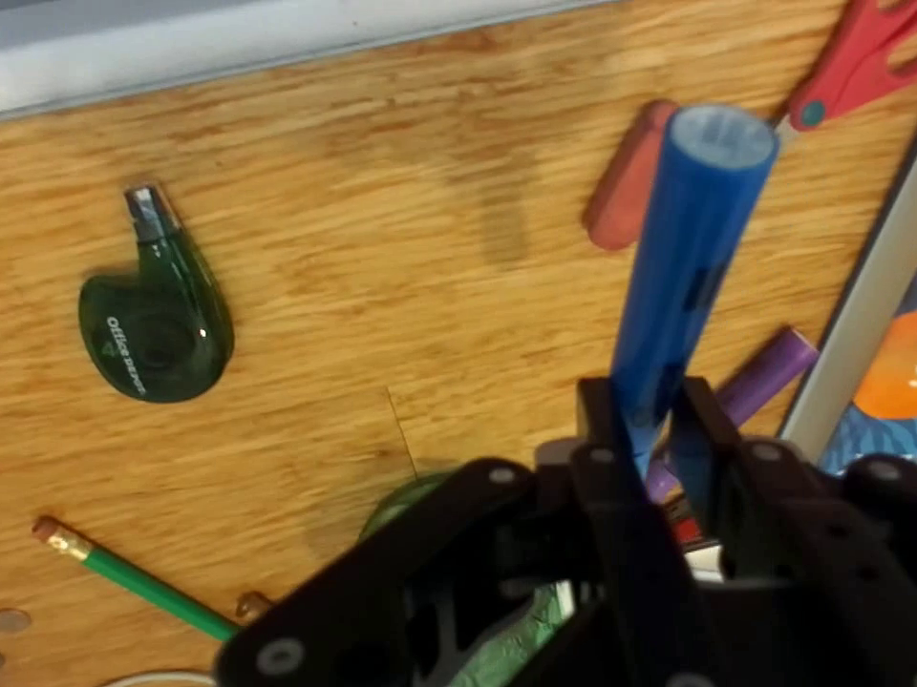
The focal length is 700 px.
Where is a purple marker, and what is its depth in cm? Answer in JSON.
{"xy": [785, 356], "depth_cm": 32.4}
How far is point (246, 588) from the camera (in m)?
0.37
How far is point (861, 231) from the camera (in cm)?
30.5
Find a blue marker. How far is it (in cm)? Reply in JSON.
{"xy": [722, 144], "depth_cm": 11.1}
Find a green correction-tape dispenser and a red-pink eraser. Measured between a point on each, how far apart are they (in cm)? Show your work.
Green correction-tape dispenser: at (153, 313), depth ≈ 25.2 cm
Red-pink eraser: at (615, 211), depth ≈ 26.5 cm
Offset in the image plane ≈ 17.2 cm
Depth offset = 26.5 − 25.2 = 1.3 cm
Distance = √(offset in the image plane² + depth offset²) = √(17.2² + 1.3²) = 17.2 cm
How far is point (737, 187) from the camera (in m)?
0.11
